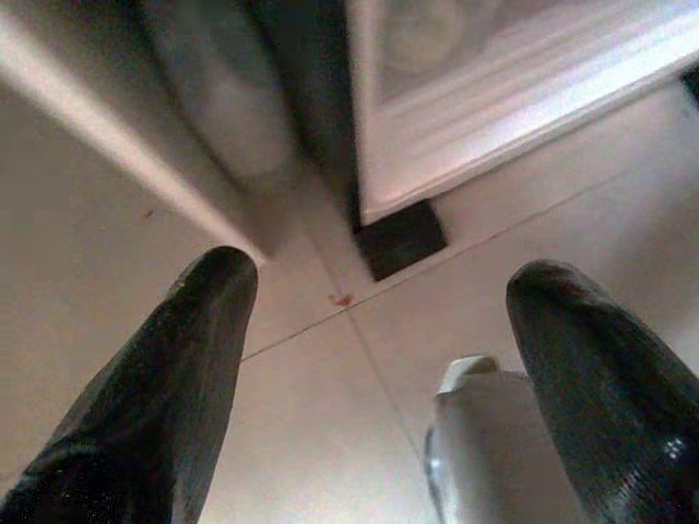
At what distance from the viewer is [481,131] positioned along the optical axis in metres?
0.553

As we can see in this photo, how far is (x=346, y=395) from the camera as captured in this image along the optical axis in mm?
594

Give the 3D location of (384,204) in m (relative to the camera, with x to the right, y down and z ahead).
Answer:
(0.037, -0.066, 0.520)

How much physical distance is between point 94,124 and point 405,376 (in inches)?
18.61

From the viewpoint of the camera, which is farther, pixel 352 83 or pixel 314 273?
pixel 314 273

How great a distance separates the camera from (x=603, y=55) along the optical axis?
22.06 inches

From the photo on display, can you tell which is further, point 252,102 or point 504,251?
point 504,251

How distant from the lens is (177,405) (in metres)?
0.060

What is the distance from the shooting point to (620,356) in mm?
64

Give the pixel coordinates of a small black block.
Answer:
(401, 239)

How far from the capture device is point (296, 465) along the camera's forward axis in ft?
1.914

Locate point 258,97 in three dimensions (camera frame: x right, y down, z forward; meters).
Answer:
(-0.091, -0.157, 0.426)

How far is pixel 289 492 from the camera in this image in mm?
577

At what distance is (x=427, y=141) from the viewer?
1.820ft

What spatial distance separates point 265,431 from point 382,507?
179mm

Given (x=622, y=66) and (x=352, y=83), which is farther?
(x=622, y=66)

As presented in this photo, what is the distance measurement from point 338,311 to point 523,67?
40.1cm

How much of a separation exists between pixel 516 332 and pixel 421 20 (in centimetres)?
43.6
